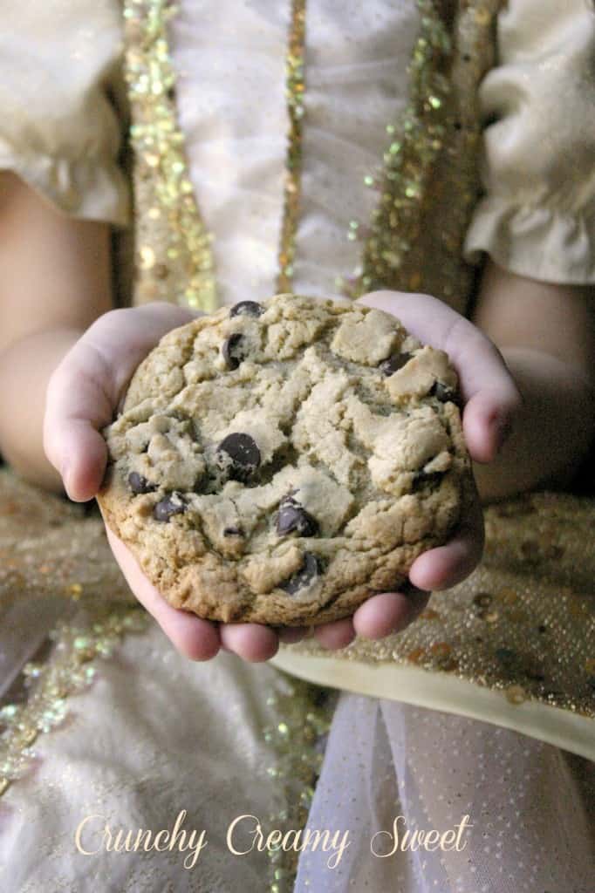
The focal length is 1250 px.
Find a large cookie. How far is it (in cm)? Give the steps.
Position in the image: (286, 460)
Opposite edges: (104, 514), (457, 410)
Apparent span = √((457 - 104)² + (514 - 410)²) = 368 px
Physical span ≈ 9.8 cm
Distance from the camera = focal length × physical span / apparent span = 1250 × 9.8 / 368 = 33.3 cm
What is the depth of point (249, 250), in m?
0.449
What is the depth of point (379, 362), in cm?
35.2
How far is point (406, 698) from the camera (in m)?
0.366
